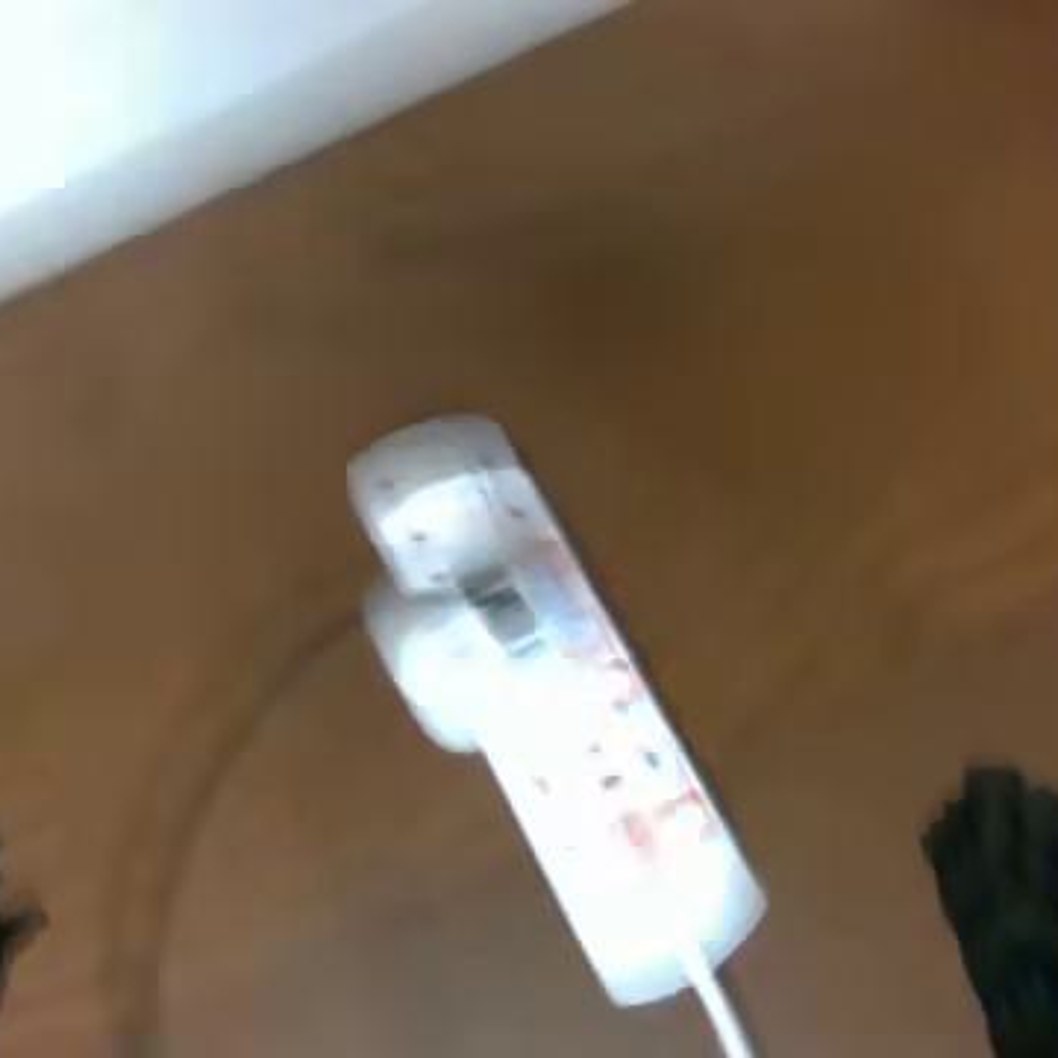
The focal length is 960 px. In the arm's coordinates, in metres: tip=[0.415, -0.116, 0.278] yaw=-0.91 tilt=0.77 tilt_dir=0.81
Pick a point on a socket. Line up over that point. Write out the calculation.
Socket: at (562, 709)
Spot straight below the gripper: (534, 858)
Error right in the image ≈ 0.012 m
Error up in the image ≈ 0.053 m
Image right, in the arm's axes = (cos(yaw), sin(yaw)) = (cos(-0.91), sin(-0.91)) = (0.614, -0.790)
Image up, in the arm's axes = (-sin(yaw), cos(yaw)) = (0.790, 0.614)
Move = error right × image right + error up × image up = 0.012 × (0.614, -0.790) + 0.053 × (0.790, 0.614) = (0.049, 0.023) m
Goal = tip + move = (0.415, -0.116) + (0.049, 0.023) = (0.464, -0.093) m
Length of the move = √(0.049² + 0.023²) = 0.054 m
Lined up already (within 0.02 m)? 0.054 ≥ 0.02, so no
